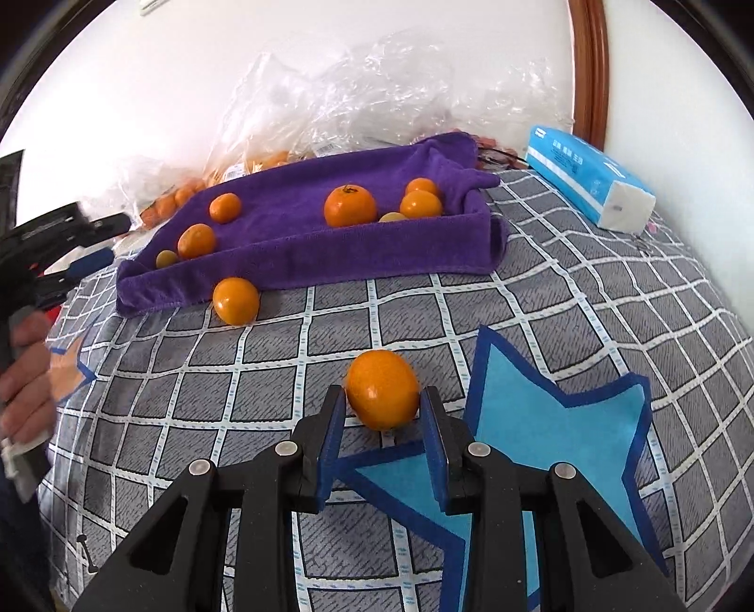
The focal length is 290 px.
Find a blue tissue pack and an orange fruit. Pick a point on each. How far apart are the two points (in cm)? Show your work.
Blue tissue pack: at (589, 179), depth ≈ 20.1 cm
Orange fruit: at (383, 389), depth ≈ 10.3 cm
Gap in the image plane ≈ 25.4 cm
Depth gap = 20.1 - 10.3 = 9.8 cm
Distance = sqrt(gap in the image plane^2 + depth gap^2) = sqrt(25.4^2 + 9.8^2) = 27.2 cm
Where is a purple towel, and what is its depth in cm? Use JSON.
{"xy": [302, 245], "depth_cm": 18.1}
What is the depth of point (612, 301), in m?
0.152
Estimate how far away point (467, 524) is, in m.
0.088
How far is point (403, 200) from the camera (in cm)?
21.8
